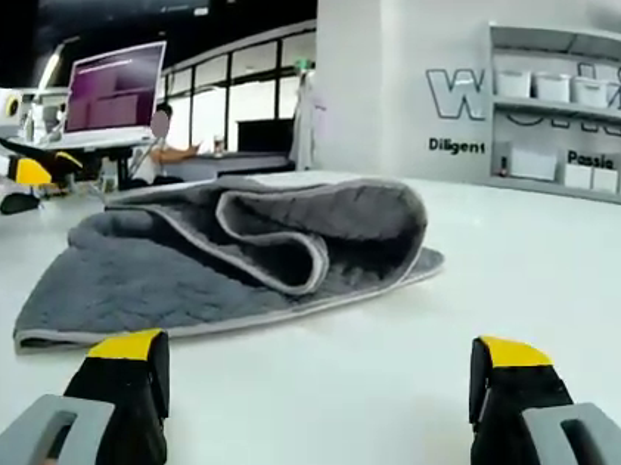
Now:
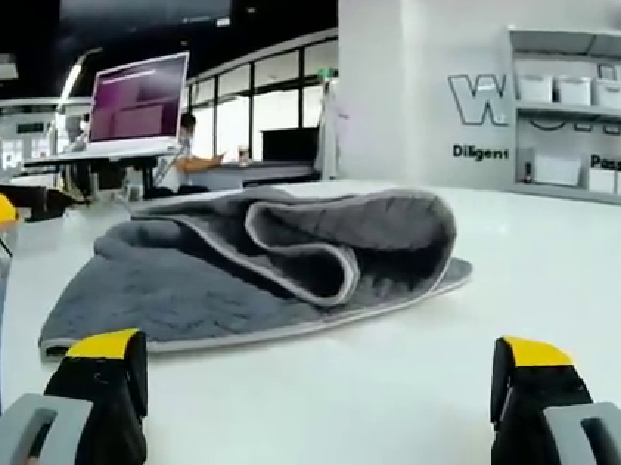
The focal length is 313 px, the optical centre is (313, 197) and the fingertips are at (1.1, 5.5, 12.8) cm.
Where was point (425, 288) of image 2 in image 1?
[395, 277]
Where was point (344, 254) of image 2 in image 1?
[313, 243]
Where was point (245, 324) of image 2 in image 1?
[216, 312]
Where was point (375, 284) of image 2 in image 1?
[345, 272]
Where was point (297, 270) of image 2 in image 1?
[266, 259]
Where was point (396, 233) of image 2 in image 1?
[366, 222]
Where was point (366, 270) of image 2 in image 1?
[336, 259]
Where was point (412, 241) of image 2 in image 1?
[382, 230]
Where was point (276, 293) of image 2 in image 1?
[246, 281]
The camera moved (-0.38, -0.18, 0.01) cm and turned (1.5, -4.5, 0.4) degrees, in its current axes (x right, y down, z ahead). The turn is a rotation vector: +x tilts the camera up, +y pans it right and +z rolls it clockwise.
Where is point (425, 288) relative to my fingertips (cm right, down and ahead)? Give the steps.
Match in image 1: (395, 277)
Lens distortion: small
Without the rotation = (395, 277) rotated by (-1.5, 4.5, -0.4) degrees = (423, 287)
Parallax in x = 423 - 425 = -2 px, too small to triangulate
Estimated depth: about 21.7 cm
Right of the camera: about 8.4 cm
Down from the camera: about 6.8 cm
From the fingertips = (right, down, depth) - fingertips = (8.4, 6.8, 21.7) - (1.1, 5.5, 12.8) = (7.3, 1.3, 8.9) cm
Would closing now pinch that exact spot? no
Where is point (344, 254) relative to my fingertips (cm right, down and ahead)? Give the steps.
Match in image 1: (313, 243)
Lens distortion: small
Without the rotation = (313, 243) rotated by (-1.5, 4.5, -0.4) degrees = (338, 251)
Parallax in x = 338 - 344 = -6 px, too small to triangulate
Estimated depth: about 20.2 cm
Right of the camera = (x - centre x) * depth / focal length = (344 - 313) * 20.2 / 313 = 2.0 cm
Down from the camera = (y - centre y) * depth / focal length = (254 - 197) * 20.2 / 313 = 3.7 cm
From the fingertips = (right, down, depth) - fingertips = (2.0, 3.7, 20.2) - (1.1, 5.5, 12.8) = (0.9, -1.8, 7.4) cm
Would closing now pinch that exact spot? no
